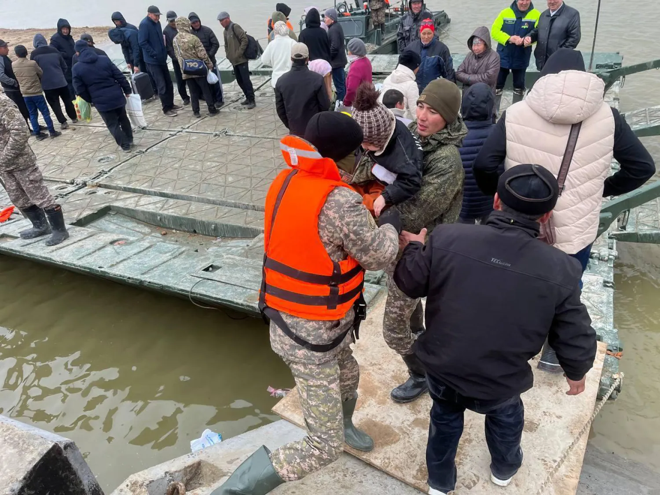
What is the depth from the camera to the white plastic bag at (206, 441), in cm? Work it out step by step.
Edge pixels: (190, 448), (221, 434)
Real size across the line of sight ≈ 22.5 cm
Size in pixels = √((221 − 190)² + (448 − 434)²) = 34 px
Focal length ≈ 480 px
Distance from the camera = focal length × real size / size in pixels = 480 × 22.5 / 34 = 317.6 cm
